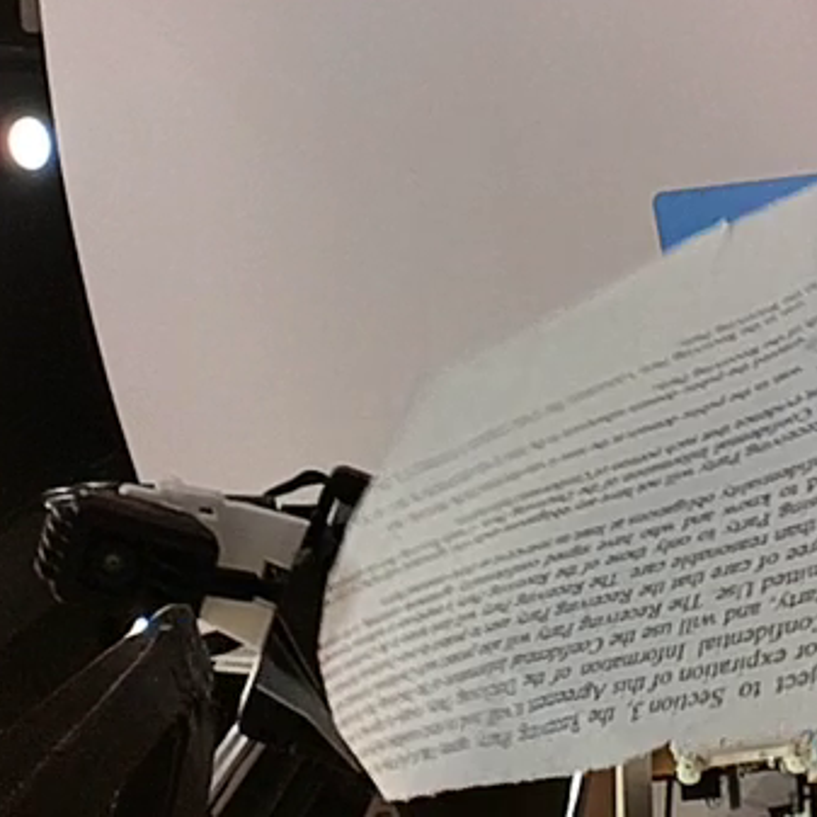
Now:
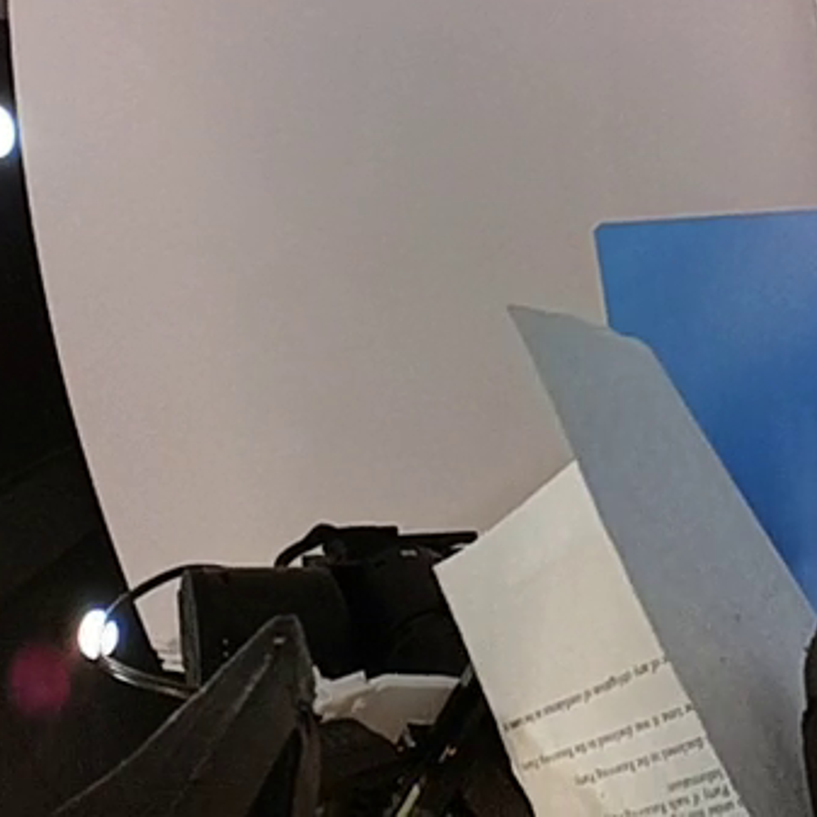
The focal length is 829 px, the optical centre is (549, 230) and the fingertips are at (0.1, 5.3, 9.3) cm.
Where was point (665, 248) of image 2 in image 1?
[725, 211]
